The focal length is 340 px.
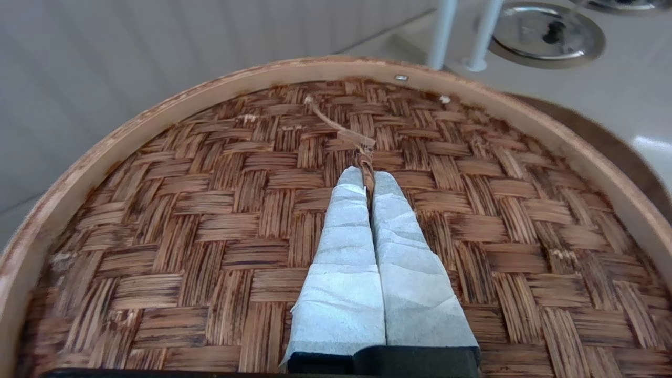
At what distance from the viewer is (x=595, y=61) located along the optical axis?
79.9cm

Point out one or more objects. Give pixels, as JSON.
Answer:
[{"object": "lid", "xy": [210, 210]}]

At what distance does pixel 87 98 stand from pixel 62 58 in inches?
2.03

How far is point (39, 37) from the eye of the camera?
33.7 cm

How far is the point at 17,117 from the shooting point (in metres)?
0.370

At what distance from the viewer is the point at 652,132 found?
67.3cm

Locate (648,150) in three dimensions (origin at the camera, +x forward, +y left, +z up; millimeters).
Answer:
(648, -599, 84)

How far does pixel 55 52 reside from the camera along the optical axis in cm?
35.2

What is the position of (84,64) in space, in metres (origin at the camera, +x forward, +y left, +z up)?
(0.375, 0.280, 0.144)

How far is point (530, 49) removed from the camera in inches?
33.14

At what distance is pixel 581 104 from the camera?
28.47 inches

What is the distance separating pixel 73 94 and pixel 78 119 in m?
0.034

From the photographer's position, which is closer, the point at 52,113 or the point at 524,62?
the point at 52,113

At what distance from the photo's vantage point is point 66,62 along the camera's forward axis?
0.363 meters

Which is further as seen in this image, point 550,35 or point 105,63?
point 550,35

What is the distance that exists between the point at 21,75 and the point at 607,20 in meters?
1.205

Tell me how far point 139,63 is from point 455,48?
0.646 m
